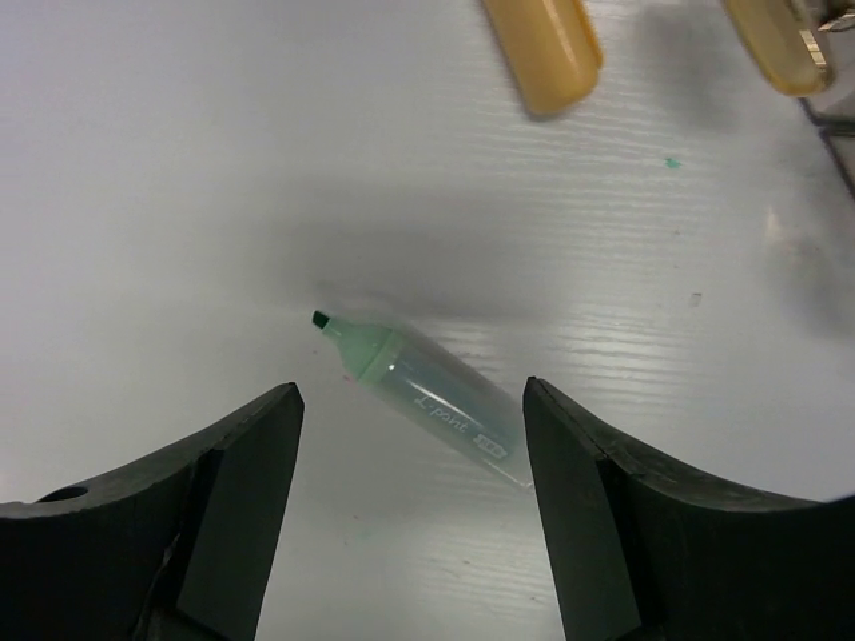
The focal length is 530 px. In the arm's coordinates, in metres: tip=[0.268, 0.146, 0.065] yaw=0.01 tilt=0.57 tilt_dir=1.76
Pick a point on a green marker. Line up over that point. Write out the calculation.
Green marker: at (428, 395)
Spot straight below the gripper: (428, 345)
Offset right in the picture ~ 0.001 m
Offset up in the picture ~ -0.017 m
Picture right, in the arm's axes = (cos(yaw), sin(yaw)) = (cos(0.01), sin(0.01)) = (1.000, 0.010)
Picture up, in the arm's axes = (-sin(yaw), cos(yaw)) = (-0.010, 1.000)
Move = offset right * picture right + offset up * picture up = 0.001 * (1.000, 0.010) + (-0.017) * (-0.010, 1.000) = (0.001, -0.017) m
Target = tip + move = (0.268, 0.146) + (0.001, -0.017) = (0.269, 0.129) m
Length of the move = sqrt(0.001**2 + (-0.017)**2) = 0.017 m
Lined up before moving (within 0.02 m)? 0.017 < 0.02, so yes
